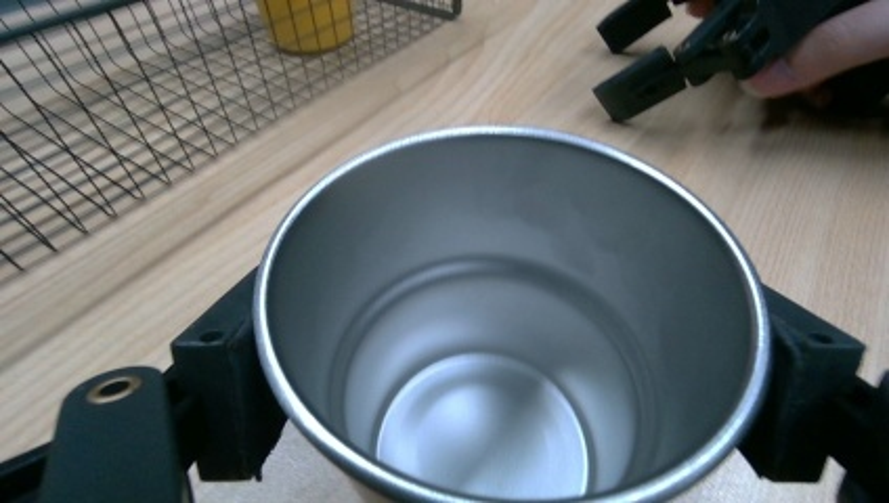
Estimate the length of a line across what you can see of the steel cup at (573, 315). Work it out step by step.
Real size: about 6.9 cm
Edges: (254, 315), (766, 315)
Size in pixels = 766 - 254 = 512 px
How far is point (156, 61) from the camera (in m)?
0.31
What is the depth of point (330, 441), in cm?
4.8
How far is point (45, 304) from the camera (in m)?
0.17
